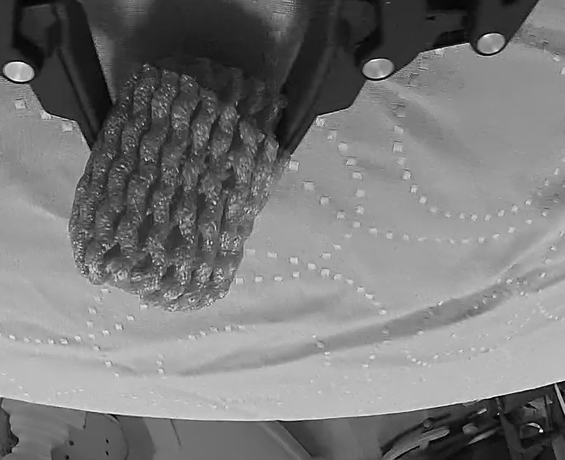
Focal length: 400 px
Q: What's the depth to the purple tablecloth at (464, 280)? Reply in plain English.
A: Its depth is about 19.9 cm.
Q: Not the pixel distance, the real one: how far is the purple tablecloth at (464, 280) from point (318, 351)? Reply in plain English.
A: The distance is about 9.0 cm.
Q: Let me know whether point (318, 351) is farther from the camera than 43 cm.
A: No
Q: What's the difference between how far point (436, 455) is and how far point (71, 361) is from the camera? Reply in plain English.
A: It's 174.6 cm deeper.
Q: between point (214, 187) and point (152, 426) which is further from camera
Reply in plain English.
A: point (152, 426)
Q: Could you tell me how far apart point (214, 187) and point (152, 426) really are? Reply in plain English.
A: Roughly 76.2 cm.
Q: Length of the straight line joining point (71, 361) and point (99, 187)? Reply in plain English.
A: About 16.7 cm, straight-line.
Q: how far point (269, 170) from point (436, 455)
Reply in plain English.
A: About 244.3 cm apart.
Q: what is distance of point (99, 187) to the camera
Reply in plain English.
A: Approximately 8.7 cm.
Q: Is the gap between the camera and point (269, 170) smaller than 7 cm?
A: No
